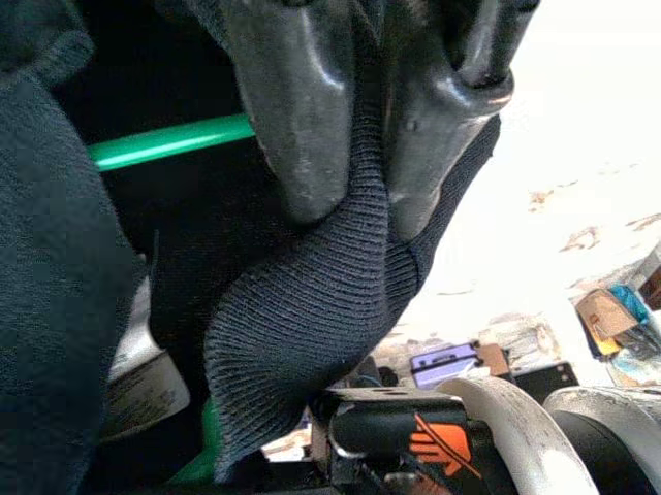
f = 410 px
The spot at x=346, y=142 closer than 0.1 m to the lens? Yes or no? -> yes
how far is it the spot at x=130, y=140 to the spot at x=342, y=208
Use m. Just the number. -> 0.063
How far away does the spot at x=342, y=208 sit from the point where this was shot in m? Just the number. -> 0.072
